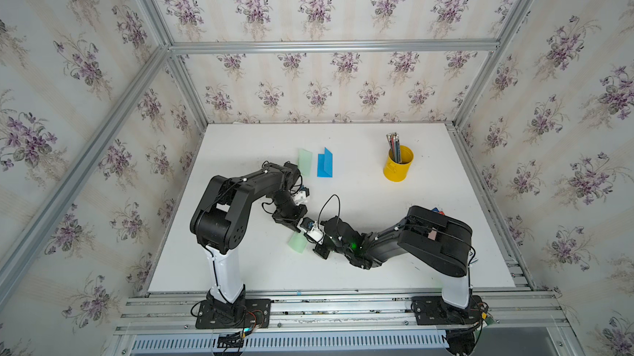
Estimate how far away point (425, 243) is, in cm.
50.1
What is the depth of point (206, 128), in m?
1.219
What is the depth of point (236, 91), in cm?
114.4
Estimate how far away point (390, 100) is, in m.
1.199
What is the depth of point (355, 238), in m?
0.734
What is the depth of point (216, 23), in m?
0.927
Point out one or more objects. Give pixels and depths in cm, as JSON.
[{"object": "blue square paper", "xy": [324, 165], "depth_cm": 103.2}, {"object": "yellow metal pencil bucket", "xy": [393, 171], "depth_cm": 97.0}]
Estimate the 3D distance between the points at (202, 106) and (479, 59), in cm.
117.0
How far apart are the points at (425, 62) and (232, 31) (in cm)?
74.2
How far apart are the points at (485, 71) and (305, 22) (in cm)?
72.3
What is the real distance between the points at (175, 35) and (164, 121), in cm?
30.9
